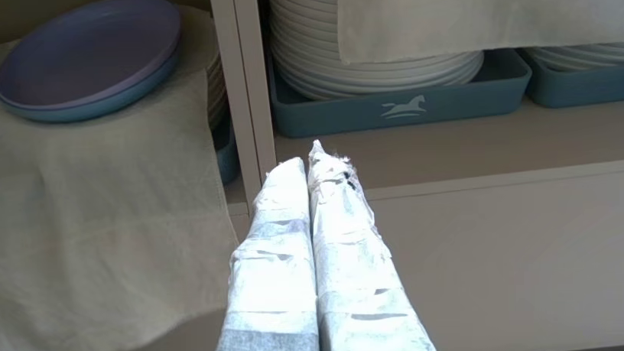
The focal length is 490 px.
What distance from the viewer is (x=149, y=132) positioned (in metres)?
0.43

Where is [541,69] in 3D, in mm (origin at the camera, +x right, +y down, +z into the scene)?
(223, -103, 505)

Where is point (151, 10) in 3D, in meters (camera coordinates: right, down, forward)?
(-0.174, -0.178, 0.521)

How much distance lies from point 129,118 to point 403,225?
0.901 feet

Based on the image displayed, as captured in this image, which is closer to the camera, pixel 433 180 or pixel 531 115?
pixel 433 180

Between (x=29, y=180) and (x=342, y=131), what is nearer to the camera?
(x=29, y=180)

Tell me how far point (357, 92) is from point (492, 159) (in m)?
0.14

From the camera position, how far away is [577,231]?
0.52m

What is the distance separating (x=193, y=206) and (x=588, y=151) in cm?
37.0

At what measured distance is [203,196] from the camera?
1.435 feet

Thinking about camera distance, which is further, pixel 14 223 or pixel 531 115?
pixel 531 115

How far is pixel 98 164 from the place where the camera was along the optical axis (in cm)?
42.5

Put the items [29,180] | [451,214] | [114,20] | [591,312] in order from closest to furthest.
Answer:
[29,180]
[451,214]
[114,20]
[591,312]

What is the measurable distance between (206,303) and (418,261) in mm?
223

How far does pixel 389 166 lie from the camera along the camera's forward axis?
47.1cm

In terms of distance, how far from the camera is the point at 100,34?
530 mm

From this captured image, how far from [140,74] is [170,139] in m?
0.06

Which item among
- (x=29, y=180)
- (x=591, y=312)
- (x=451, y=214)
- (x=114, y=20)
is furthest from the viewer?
(x=591, y=312)

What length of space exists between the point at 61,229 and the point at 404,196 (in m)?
0.32

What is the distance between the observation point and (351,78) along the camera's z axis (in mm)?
482

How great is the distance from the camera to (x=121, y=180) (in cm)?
43.0

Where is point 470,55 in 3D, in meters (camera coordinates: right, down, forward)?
(0.151, -0.115, 0.491)

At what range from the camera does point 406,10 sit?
43.9cm
